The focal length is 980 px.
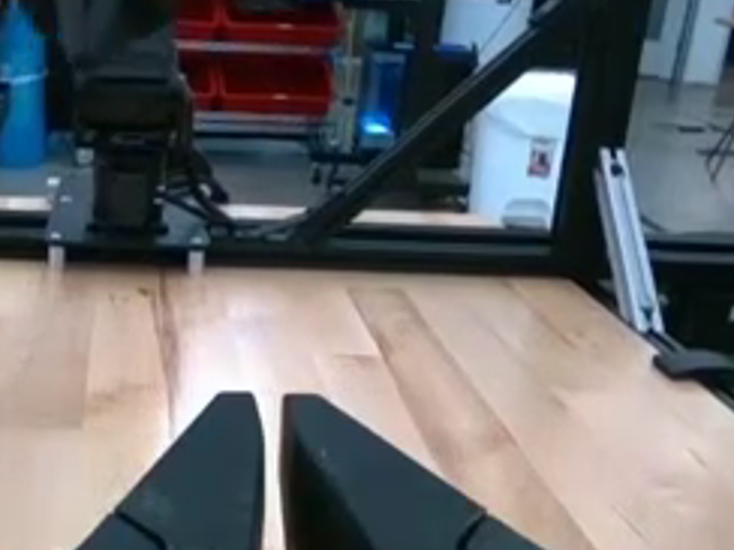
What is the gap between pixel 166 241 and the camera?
2.407ft

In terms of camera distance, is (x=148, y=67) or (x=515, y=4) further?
(x=515, y=4)

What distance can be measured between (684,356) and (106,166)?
42.1 cm

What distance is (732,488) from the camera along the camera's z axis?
530 millimetres

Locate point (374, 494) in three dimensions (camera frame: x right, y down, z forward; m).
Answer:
(0.000, 0.018, 0.080)

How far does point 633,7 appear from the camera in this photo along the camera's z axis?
777 millimetres

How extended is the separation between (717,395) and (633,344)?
0.080 m

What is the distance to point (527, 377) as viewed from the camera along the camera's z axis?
631 millimetres

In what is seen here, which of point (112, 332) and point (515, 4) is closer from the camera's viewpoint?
point (112, 332)

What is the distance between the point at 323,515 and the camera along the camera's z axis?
0.084m

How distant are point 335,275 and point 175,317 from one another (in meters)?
0.161

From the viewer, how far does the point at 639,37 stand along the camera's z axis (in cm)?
78.4

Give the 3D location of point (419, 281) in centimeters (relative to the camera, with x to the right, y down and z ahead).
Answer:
(3.7, 0.5, 78.4)

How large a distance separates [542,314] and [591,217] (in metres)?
0.118

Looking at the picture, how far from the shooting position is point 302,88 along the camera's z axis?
3.656 metres

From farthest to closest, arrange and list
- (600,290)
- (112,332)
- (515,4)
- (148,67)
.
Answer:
(515,4)
(600,290)
(148,67)
(112,332)

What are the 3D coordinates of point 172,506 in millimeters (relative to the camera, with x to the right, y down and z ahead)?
(-15, 18, 75)

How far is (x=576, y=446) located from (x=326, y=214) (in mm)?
315

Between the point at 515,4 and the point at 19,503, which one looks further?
the point at 515,4

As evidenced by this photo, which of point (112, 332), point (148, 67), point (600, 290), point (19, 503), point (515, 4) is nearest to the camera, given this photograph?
point (19, 503)

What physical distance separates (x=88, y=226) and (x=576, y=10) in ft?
1.336

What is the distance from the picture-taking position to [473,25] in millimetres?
3759

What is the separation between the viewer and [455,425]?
0.552m
